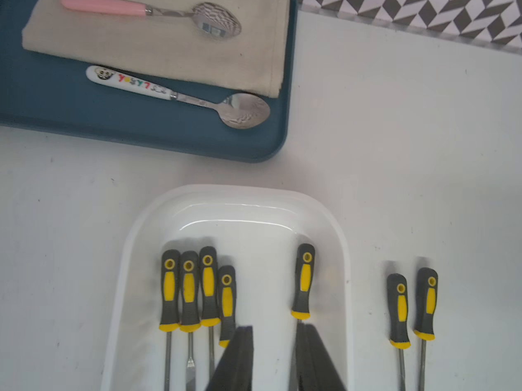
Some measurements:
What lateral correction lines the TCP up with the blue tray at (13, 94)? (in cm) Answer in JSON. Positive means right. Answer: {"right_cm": -24.6}
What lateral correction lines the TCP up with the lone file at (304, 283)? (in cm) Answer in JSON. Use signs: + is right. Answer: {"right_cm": 4.6}
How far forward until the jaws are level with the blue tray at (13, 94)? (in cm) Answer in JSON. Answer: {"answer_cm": 22.2}
